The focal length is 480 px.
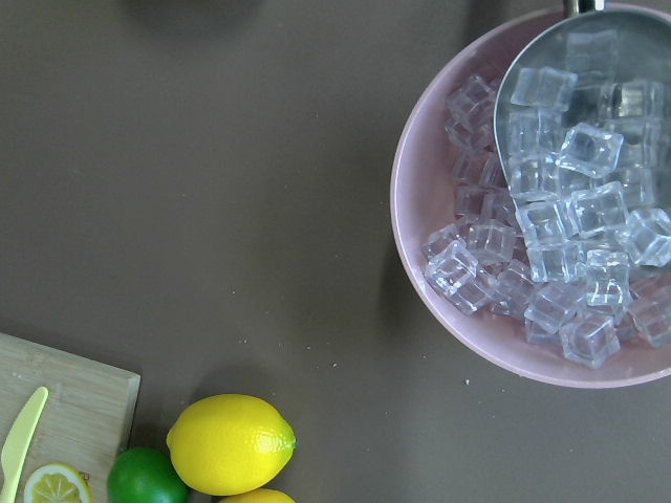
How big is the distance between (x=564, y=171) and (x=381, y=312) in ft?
0.539

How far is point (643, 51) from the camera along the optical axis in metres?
0.248

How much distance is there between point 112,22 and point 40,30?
0.070 m

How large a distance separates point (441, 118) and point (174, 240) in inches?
9.12

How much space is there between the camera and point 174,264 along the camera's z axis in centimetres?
39.5

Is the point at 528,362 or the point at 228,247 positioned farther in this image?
the point at 228,247

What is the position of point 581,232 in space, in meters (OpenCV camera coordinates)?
(0.130, -0.010, 0.259)

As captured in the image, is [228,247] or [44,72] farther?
[44,72]

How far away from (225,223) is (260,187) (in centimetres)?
4.1

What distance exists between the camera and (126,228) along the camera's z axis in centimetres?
40.3

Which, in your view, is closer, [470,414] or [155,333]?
[470,414]

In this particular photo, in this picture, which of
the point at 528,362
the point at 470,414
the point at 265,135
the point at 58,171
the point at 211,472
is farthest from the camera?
the point at 58,171

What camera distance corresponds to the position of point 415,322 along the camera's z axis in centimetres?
36.1

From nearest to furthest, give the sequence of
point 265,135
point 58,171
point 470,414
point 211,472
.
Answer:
point 211,472
point 470,414
point 265,135
point 58,171

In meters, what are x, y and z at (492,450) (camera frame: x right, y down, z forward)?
(0.113, 0.145, 0.351)

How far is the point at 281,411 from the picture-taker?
0.379 meters

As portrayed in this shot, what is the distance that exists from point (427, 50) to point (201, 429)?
314mm

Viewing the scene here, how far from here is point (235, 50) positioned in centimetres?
38.7

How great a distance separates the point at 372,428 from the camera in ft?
1.202

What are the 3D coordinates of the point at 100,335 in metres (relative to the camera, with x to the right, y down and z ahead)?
(-0.198, 0.072, 0.406)

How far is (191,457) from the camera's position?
1.068 feet

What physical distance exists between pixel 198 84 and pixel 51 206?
0.166 metres

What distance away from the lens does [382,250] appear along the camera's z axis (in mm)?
365
